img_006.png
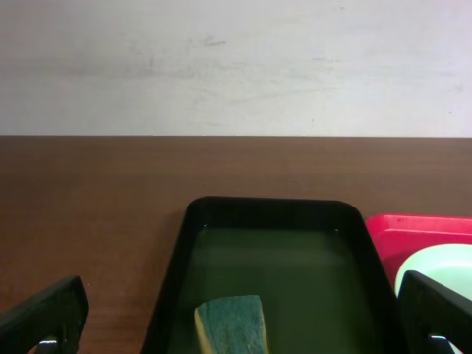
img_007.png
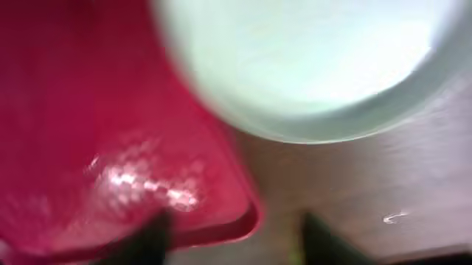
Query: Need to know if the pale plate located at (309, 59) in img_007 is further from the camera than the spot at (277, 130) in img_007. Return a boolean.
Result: False
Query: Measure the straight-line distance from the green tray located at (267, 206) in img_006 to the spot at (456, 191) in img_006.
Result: 0.296 metres
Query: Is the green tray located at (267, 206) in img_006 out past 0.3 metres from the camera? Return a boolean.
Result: True
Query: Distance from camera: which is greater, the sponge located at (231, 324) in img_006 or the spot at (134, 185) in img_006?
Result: The spot at (134, 185) in img_006
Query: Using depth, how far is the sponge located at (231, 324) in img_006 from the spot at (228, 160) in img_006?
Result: 0.327 metres
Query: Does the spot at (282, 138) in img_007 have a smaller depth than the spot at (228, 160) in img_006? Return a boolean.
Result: True
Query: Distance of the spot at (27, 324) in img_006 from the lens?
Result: 0.071 metres
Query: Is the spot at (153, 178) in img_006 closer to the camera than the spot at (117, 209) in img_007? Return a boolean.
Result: False
